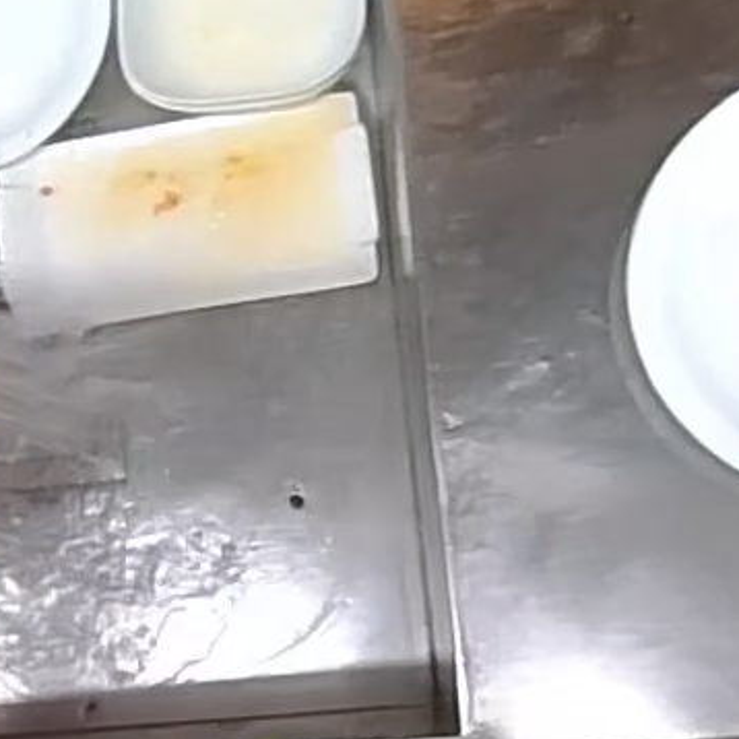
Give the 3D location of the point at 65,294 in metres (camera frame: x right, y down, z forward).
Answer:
(-0.198, -0.049, 0.749)

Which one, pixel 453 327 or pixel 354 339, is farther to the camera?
pixel 354 339

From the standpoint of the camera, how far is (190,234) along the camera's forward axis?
753 millimetres

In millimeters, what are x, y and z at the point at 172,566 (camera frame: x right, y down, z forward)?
(-124, 124, 716)

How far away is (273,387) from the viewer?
0.738 metres

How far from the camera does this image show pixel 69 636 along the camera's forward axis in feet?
2.318

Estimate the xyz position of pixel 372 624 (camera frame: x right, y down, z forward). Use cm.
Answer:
(0.2, 15.7, 70.8)

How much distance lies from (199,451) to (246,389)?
0.049 meters

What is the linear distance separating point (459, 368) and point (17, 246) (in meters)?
0.341

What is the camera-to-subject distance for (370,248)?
74.1cm

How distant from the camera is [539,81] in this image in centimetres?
58.3

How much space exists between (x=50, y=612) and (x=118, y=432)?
12.5cm

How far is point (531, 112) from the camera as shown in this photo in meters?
0.580

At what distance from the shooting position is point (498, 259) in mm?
559

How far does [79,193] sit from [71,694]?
321 mm

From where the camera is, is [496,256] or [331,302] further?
[331,302]

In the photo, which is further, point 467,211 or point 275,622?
point 275,622

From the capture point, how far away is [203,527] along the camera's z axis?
0.723 meters

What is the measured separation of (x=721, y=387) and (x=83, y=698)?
1.367 feet

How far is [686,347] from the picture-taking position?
1.748ft

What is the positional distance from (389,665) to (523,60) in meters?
0.343
